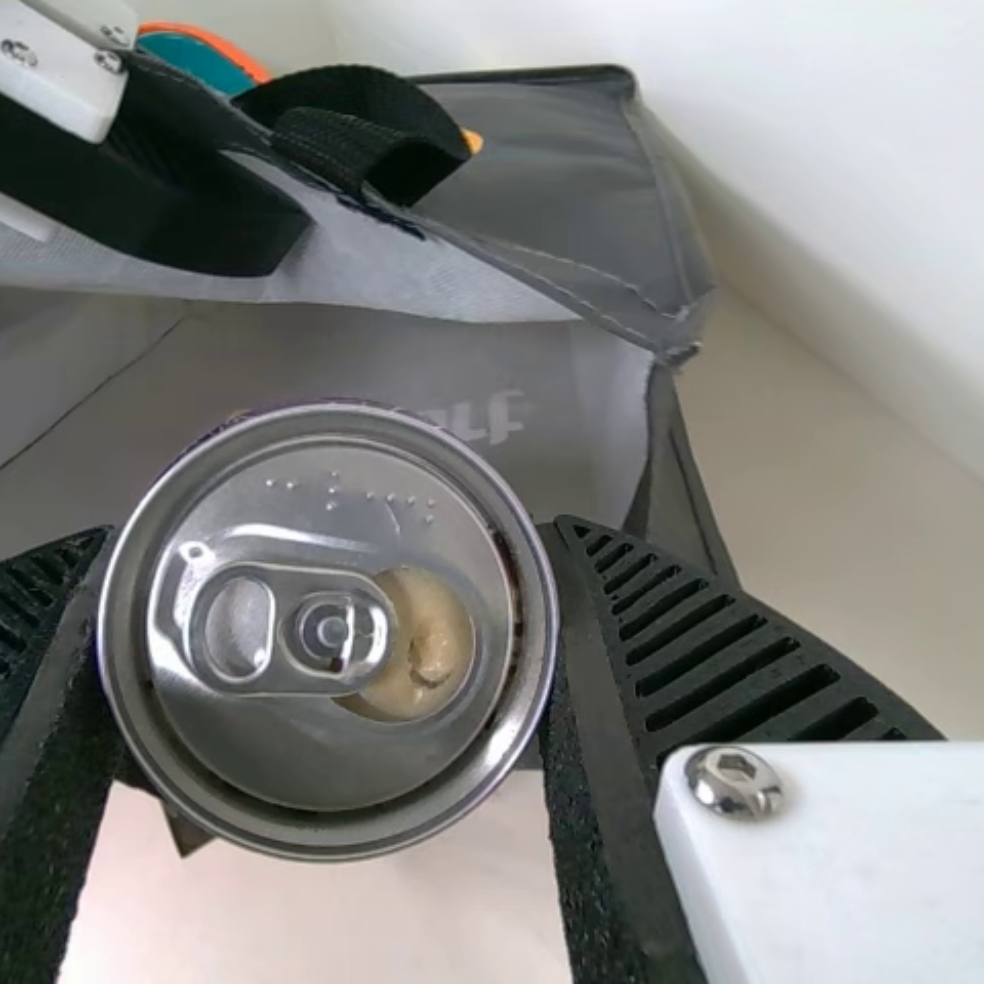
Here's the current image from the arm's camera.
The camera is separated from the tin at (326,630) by 0.10 meters.
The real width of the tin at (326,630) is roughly 0.05 meters.
